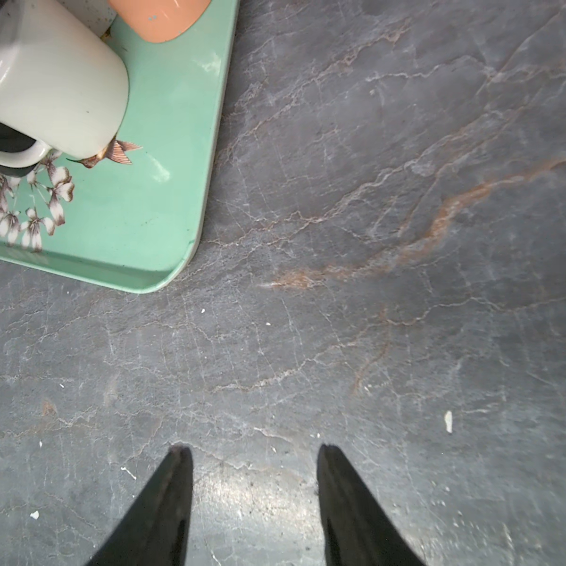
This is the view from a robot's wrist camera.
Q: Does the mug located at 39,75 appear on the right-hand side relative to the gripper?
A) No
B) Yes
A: A) No
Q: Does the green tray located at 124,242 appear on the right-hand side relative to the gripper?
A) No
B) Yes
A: A) No
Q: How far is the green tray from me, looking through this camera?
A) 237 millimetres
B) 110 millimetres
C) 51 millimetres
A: A) 237 millimetres
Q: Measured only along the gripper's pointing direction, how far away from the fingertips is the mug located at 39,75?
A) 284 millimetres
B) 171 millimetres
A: B) 171 millimetres
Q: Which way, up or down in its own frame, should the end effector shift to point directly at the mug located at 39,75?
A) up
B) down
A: A) up
